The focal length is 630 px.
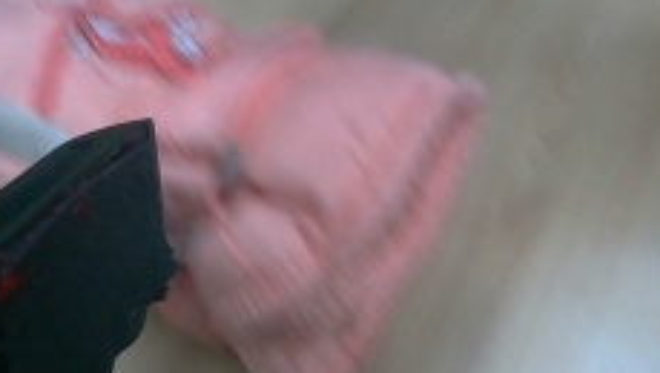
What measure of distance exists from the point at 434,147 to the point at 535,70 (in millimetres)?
152

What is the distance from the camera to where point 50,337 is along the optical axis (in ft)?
0.218

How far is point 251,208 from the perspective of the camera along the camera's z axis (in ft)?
0.541

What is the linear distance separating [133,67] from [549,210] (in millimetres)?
173

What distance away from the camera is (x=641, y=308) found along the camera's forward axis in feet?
0.775

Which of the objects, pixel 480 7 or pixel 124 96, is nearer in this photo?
pixel 124 96

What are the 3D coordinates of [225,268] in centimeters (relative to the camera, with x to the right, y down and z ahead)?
(-2.6, 2.0, 16.3)

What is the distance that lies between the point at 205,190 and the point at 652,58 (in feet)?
0.837

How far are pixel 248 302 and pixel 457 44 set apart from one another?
19.6 cm

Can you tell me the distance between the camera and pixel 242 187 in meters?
0.167

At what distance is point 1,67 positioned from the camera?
181mm

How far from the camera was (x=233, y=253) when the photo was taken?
162mm

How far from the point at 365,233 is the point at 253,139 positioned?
0.129 feet

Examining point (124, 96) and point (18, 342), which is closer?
point (18, 342)

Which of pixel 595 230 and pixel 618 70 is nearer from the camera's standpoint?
pixel 595 230

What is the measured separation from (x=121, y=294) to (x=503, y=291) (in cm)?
18.7

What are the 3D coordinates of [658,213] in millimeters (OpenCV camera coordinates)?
(142, 12, 259)

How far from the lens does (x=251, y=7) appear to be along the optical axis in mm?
317

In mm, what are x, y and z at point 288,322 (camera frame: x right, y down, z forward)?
(-10, 35, 166)

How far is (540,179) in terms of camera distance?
26.7 centimetres

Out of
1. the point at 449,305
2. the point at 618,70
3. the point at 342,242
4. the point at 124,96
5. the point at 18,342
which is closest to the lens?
the point at 18,342

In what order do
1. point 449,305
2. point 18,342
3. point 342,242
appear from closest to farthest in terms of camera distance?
point 18,342, point 342,242, point 449,305

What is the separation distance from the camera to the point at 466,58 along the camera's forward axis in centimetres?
30.3
